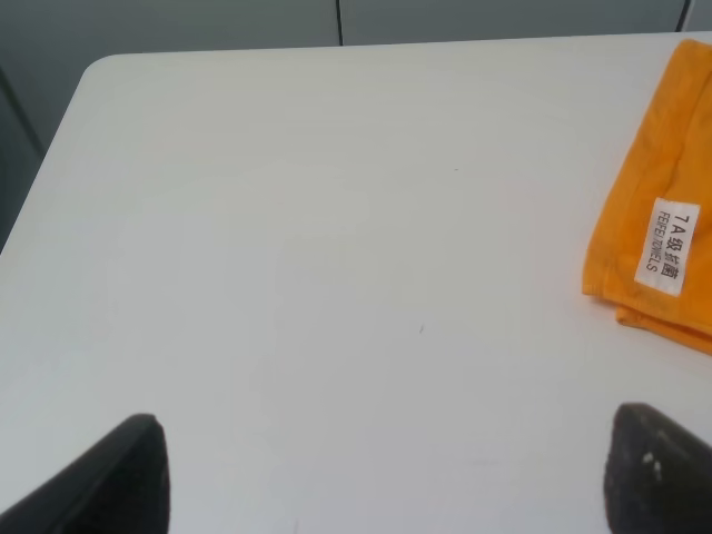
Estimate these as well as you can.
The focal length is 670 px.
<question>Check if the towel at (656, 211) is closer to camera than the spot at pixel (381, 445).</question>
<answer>No</answer>
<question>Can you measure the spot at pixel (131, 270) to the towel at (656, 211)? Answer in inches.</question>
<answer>They're about 15.0 in apart.</answer>
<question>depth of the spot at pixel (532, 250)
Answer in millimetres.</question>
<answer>Close to 498 mm.</answer>
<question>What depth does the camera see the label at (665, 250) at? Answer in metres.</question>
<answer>0.468 m from the camera.</answer>
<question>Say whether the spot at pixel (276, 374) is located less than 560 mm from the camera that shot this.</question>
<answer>Yes</answer>
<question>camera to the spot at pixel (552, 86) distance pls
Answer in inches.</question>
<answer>Roughly 24.4 in from the viewpoint.</answer>
